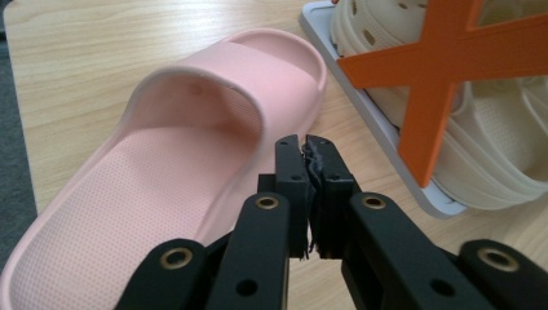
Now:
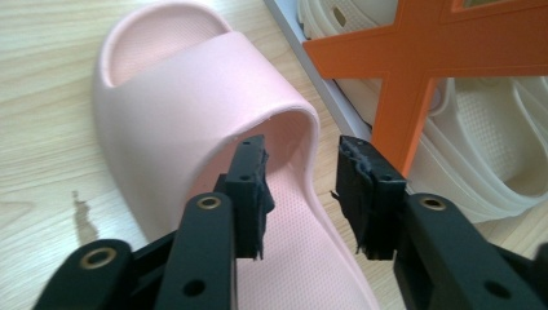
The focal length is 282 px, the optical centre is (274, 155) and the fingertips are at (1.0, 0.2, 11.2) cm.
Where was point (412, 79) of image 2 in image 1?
[436, 85]
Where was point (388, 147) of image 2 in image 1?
[415, 145]
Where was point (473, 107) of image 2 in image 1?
[488, 111]
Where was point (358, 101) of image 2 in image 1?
[387, 107]
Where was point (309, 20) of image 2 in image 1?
[342, 40]
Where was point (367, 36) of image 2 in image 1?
[396, 52]
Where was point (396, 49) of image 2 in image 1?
[421, 61]
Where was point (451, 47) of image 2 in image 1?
[468, 57]
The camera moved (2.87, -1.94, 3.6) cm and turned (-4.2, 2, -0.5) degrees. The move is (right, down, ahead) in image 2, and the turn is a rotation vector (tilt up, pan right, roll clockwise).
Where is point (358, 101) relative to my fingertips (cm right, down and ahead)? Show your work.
Match in image 1: (387, 107)
Lens distortion: small
Corrected for the turn = (387, 107) rotated by (4.2, -2, 0.5) degrees = (378, 87)
Shift in x = 378 − 358 = 20 px
Pixels from centre = 378 − 274 = 104 px
Depth = (focal length × move right − pixels from centre × move ahead) ÷ shift = (282 × 2.87 − 104 × 3.6) ÷ 20 = (809.34 − 374.4) ÷ 20 = 434.94 ÷ 20 = 21.7 cm
Right of the camera = (x − centre x) × depth ÷ focal length = (358 − 274) × 21.7 ÷ 282 = 6.5 cm
Down from the camera = (y − centre y) × depth ÷ focal length = (101 − 155) × 21.7 ÷ 282 = -4.2 cm
Offset = (right, down, depth) − fingertips = (6.5, -4.2, 21.7) − (1.0, 0.2, 11.2) = (5.5, -4.4, 10.5) cm
If I closed now, would that point be between the fingertips? no
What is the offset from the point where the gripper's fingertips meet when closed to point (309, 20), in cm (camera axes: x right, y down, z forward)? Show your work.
Match in image 1: (342, 40)
Lens distortion: small
Corrected for the turn = (342, 40) rotated by (4.2, -2, 0.5) degrees = (335, 17)
Shift in x = 335 − 309 = 26 px
Pixels from centre = 335 − 274 = 61 px
Depth = (focal length × move right − pixels from centre × move ahead) ÷ shift = (282 × 2.87 − 61 × 3.6) ÷ 26 = (809.34 − 219.6) ÷ 26 = 589.74 ÷ 26 = 22.7 cm
Right of the camera ≈ 2.9 cm
Down from the camera ≈ -11.0 cm
Offset = (right, down, depth) − fingertips = (2.9, -11.0, 22.7) − (1.0, 0.2, 11.2) = (1.9, -11.2, 11.5) cm
If I closed now, would that point be between the fingertips? no
